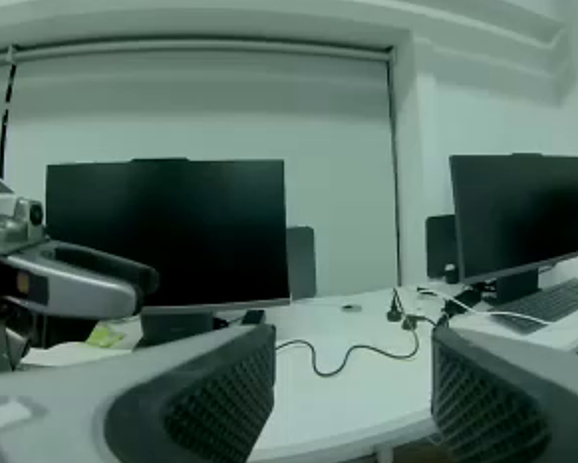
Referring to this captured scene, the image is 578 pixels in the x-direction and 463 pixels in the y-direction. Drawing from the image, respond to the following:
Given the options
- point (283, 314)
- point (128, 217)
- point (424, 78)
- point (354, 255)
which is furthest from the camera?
point (354, 255)

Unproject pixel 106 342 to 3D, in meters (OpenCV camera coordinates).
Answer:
(-0.462, 0.283, 0.716)

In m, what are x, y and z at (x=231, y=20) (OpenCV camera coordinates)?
(-0.248, -0.769, 0.965)

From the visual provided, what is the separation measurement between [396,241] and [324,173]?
447 mm

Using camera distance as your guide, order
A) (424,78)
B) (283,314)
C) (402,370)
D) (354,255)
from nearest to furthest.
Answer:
(402,370), (283,314), (424,78), (354,255)

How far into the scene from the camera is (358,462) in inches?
41.51

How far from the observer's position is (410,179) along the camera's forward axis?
3.760ft

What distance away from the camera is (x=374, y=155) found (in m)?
1.23

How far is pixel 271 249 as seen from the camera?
0.65 m

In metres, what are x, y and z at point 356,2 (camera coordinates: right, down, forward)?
(0.229, -0.885, 0.936)

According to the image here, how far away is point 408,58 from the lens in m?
1.04

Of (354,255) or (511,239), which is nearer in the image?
(511,239)

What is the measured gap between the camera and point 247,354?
0.09 metres

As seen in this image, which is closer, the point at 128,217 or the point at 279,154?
the point at 128,217

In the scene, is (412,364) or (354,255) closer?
(412,364)

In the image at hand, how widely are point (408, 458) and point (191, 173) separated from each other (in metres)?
1.26

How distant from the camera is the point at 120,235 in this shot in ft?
2.01

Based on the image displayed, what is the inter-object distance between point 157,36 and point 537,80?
73.63 inches

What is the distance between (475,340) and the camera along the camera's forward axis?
7.4 cm

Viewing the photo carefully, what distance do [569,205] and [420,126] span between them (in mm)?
616

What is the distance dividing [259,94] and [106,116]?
616mm

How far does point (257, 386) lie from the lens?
0.310 feet

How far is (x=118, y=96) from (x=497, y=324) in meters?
1.49
